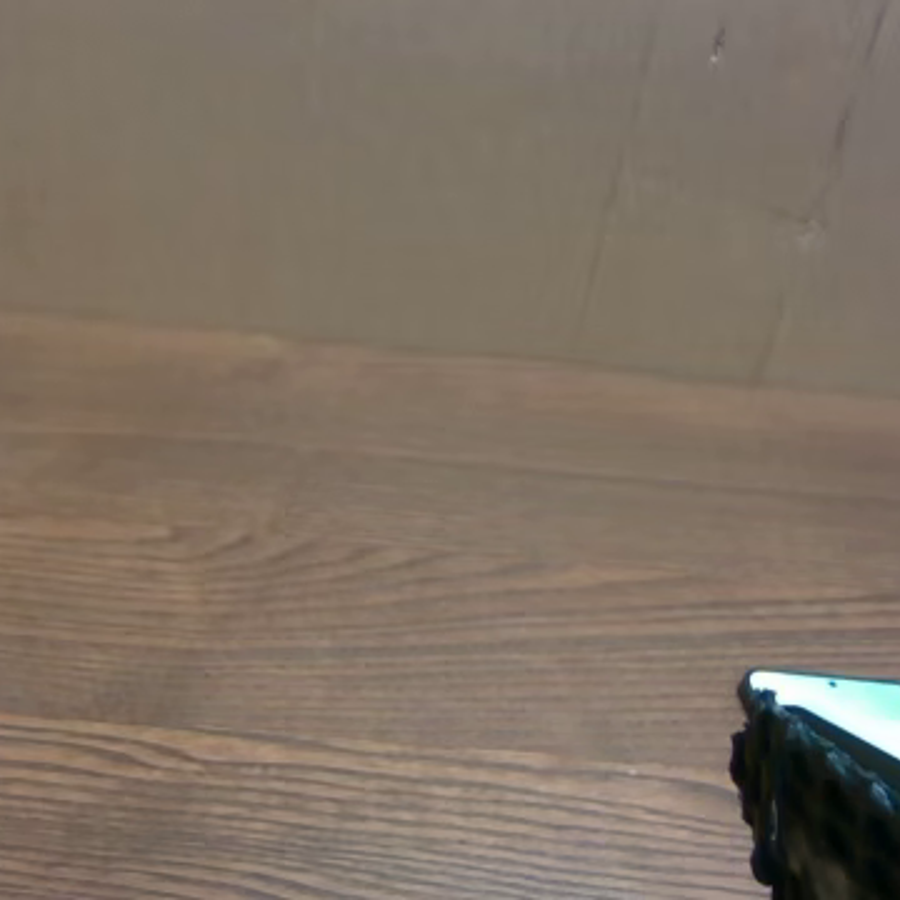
What distance is the phone located at (878, 711) from the robot's fingertips, in cm? Round it. Leave out the unit.
31
